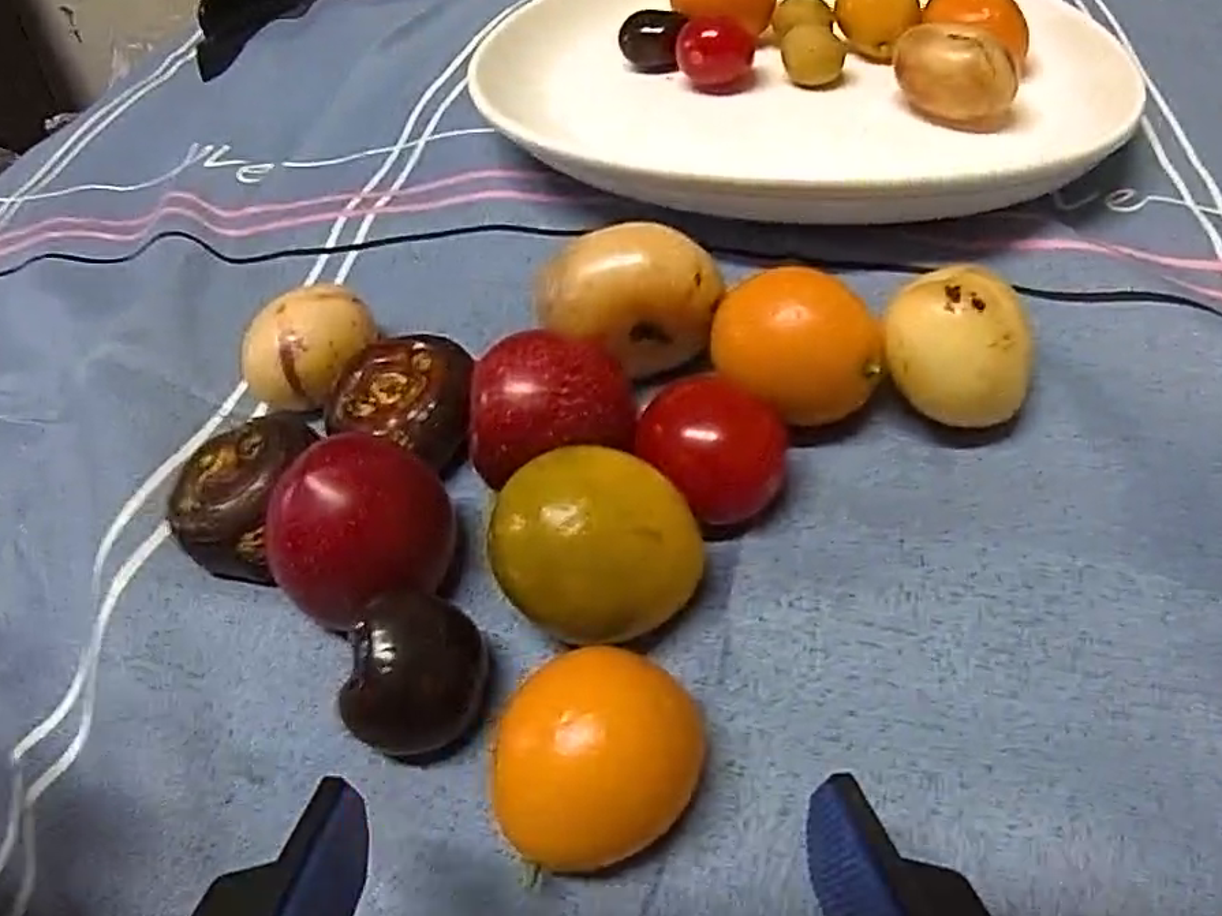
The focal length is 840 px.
Does nudging the orange fruit located at (x=600, y=748) toward the right edge of the picture mean closing in on the speckled yellow fruit located at (x=956, y=329) sideways?
yes
If the image were wrongly displayed as its mirror image, which way would one look from the orange fruit located at (x=600, y=748) to find the speckled yellow fruit located at (x=956, y=329), left or right?
left
